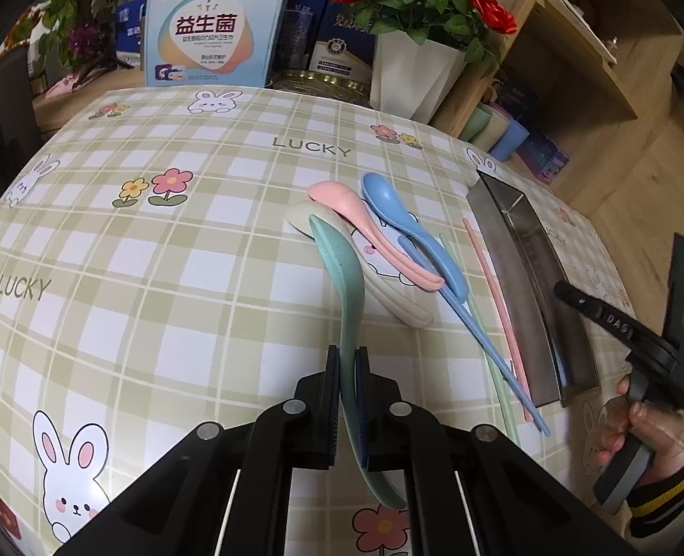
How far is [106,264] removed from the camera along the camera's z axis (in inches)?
6.13

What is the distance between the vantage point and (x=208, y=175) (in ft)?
0.76

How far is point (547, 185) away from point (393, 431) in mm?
834

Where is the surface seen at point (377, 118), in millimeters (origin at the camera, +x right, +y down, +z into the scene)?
(55, -257, 397)

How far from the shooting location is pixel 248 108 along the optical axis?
0.32m

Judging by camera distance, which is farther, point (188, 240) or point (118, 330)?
point (188, 240)

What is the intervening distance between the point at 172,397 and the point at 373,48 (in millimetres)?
740

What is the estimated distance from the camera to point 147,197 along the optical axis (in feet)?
0.65

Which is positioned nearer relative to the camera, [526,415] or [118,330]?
[118,330]

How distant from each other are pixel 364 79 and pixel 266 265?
62.1 cm

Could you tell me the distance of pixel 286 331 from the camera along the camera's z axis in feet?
0.57

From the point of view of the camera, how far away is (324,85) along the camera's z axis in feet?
1.65

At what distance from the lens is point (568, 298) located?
0.20 metres

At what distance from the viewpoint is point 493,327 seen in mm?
224

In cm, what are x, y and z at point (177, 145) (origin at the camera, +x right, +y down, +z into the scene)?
(-18.2, -14.6, 24.5)

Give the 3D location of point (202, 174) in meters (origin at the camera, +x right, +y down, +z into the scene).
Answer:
(-0.132, -0.099, 0.230)

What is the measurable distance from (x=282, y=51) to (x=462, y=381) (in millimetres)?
676

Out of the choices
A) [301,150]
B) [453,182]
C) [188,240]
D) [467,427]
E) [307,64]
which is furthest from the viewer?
[307,64]

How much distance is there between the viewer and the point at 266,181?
246 mm

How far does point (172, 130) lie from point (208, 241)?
0.643 ft

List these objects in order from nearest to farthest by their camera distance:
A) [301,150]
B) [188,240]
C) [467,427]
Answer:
1. [467,427]
2. [188,240]
3. [301,150]

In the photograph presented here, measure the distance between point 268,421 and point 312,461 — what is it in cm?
1.7

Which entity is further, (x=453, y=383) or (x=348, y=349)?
(x=453, y=383)
